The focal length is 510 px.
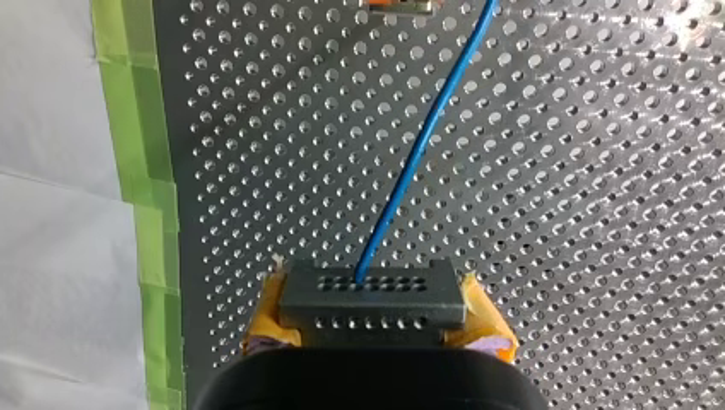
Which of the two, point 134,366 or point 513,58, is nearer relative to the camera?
point 513,58

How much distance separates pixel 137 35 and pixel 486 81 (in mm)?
259

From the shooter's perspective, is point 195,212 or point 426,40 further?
point 195,212

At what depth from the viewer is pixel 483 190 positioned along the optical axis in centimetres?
39.2

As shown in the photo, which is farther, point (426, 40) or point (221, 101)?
point (221, 101)

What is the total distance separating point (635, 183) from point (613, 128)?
4.4 cm

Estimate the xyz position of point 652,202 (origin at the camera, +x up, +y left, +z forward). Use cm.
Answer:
(1.2, -20.8, 37.5)

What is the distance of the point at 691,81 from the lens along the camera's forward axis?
337mm

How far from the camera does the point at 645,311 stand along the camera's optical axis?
412mm

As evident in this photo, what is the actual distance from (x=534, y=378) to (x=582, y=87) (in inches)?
9.97

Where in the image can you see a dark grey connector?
[371, 287]

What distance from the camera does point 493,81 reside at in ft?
1.172

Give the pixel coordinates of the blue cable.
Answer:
(419, 146)

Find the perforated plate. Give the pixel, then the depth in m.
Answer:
(599, 212), 0.384 m

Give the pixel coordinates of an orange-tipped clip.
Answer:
(394, 5)

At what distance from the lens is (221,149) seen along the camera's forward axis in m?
0.414

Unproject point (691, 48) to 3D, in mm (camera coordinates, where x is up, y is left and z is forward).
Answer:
(109, -209, 329)

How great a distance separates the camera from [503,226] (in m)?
0.404

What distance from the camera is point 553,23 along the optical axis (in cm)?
33.6

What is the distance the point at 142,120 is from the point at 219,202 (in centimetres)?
8.8

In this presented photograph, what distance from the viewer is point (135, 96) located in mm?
407
